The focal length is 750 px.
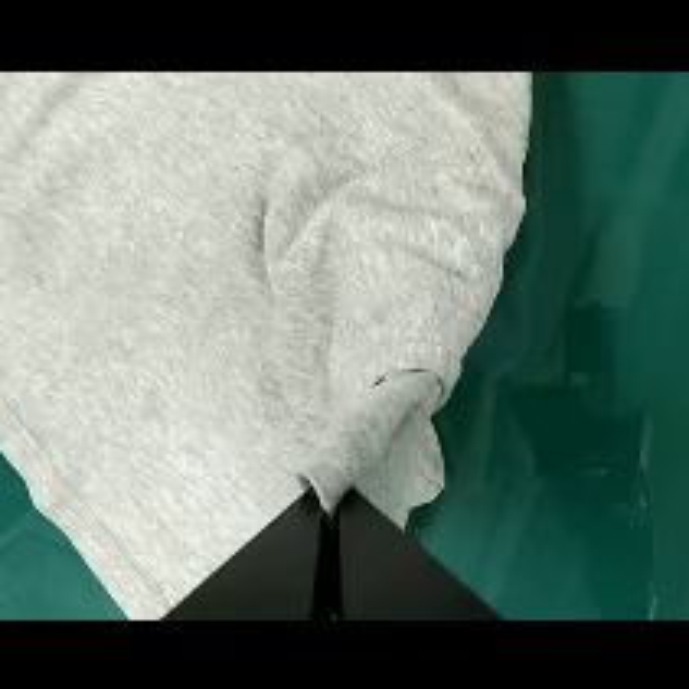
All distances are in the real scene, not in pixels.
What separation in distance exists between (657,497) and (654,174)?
0.397 ft

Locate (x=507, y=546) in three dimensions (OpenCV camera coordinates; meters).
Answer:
(0.066, 0.082, 0.303)

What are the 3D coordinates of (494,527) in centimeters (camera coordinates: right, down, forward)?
(6.1, 7.4, 30.5)

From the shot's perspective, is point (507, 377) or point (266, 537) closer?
point (266, 537)

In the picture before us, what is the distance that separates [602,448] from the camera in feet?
0.97

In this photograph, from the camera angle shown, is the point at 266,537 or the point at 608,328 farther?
the point at 608,328

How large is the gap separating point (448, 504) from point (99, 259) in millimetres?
186

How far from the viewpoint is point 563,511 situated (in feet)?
0.98

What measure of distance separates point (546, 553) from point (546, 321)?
92mm

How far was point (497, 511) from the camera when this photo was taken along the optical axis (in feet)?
1.00

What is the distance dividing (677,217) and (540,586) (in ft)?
0.49

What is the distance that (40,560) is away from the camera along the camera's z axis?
0.37 meters

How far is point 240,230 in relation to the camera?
0.31 meters

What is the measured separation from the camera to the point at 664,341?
29.0 centimetres

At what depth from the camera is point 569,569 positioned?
29.7 cm

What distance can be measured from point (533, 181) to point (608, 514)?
133mm

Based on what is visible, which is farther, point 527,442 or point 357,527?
point 527,442

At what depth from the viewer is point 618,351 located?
295mm

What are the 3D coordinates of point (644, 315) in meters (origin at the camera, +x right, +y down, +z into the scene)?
(0.113, -0.011, 0.292)

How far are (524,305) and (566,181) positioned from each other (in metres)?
0.05

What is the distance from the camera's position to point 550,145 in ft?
0.99
